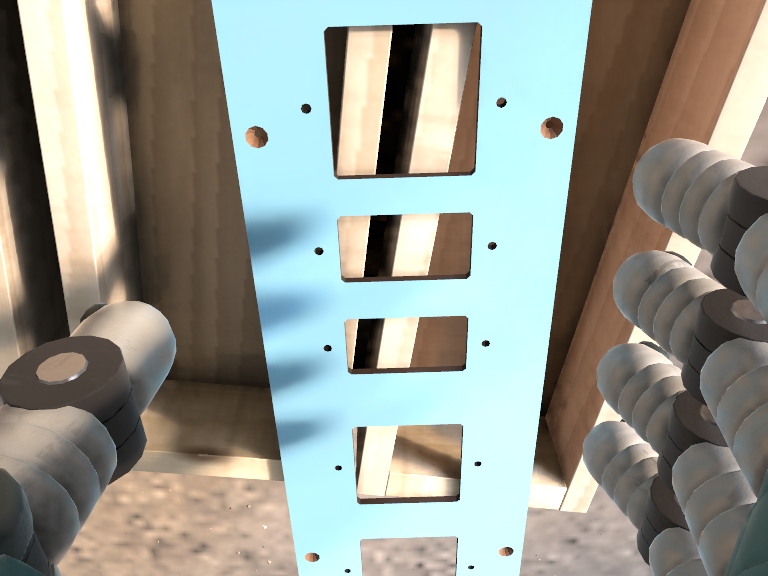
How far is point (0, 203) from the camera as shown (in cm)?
17.5

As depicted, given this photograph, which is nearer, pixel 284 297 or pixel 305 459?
pixel 284 297

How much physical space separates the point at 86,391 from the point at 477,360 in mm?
115

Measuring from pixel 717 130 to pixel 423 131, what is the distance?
0.072 meters

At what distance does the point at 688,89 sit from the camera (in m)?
0.178

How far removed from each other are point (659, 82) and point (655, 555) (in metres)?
0.130

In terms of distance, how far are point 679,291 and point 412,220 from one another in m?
0.073

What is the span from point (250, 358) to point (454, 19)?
14.4 cm

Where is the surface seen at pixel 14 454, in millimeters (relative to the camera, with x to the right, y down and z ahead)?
(-56, 25, 102)

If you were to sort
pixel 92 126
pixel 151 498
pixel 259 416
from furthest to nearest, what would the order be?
pixel 151 498 > pixel 259 416 > pixel 92 126

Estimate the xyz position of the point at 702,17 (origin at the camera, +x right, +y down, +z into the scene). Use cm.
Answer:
(8.3, -7.0, 17.5)

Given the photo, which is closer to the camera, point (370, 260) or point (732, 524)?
point (732, 524)

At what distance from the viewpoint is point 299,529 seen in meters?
0.237

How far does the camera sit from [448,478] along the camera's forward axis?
22.8 cm

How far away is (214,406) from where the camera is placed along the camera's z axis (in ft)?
0.789

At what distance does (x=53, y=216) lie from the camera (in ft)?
0.572

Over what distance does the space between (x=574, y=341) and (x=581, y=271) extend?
0.028 meters

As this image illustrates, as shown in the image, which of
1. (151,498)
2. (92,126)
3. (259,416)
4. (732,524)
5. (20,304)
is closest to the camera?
(732,524)

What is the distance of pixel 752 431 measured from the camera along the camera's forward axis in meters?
0.096

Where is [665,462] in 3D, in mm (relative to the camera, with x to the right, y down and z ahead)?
(55, 34, 131)

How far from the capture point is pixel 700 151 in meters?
0.115

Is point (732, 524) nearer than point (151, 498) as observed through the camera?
Yes

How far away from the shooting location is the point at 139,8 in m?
0.182
